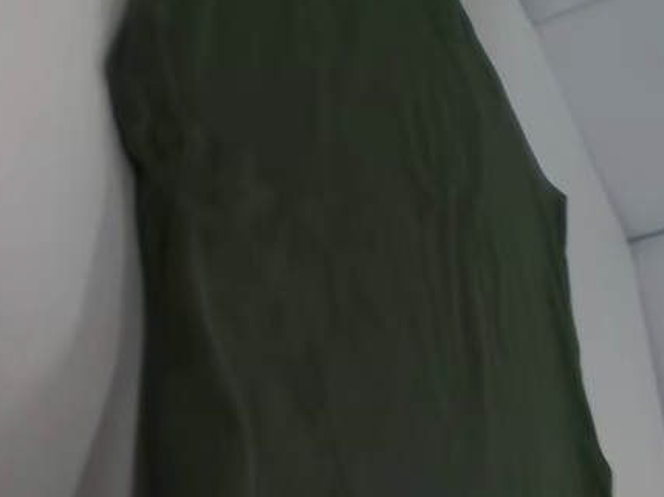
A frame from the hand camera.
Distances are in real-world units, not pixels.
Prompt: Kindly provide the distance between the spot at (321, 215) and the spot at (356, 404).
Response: It's about 7.1 cm.

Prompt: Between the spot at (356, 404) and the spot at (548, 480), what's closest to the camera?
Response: Should be the spot at (356, 404).

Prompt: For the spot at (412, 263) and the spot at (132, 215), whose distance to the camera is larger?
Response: the spot at (412, 263)

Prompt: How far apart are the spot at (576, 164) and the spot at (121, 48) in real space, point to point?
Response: Roughly 81.5 cm in a straight line.

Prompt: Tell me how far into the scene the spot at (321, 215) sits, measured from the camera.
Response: About 35.2 cm from the camera.

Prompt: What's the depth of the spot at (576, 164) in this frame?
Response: The camera is 101.4 cm from the spot at (576, 164).

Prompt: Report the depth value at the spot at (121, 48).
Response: I'd say 26.4 cm.

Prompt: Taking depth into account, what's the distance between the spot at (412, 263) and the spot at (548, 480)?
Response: Close to 18.2 cm.

